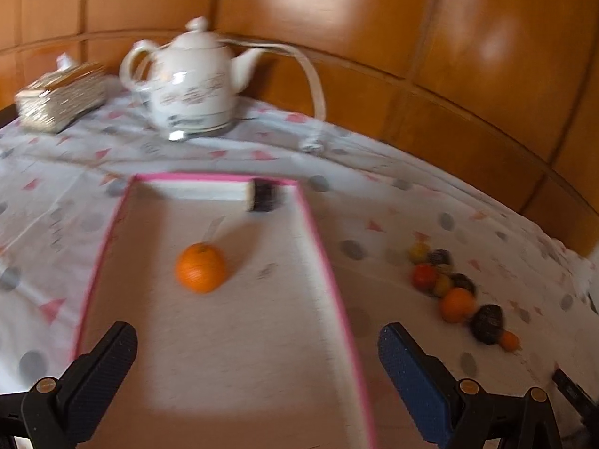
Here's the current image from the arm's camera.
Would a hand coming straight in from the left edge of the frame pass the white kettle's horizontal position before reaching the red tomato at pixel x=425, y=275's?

yes

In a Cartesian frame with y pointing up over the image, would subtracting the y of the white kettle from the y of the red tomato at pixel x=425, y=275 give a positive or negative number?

negative

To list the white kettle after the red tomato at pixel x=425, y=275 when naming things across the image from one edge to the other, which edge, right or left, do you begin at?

right

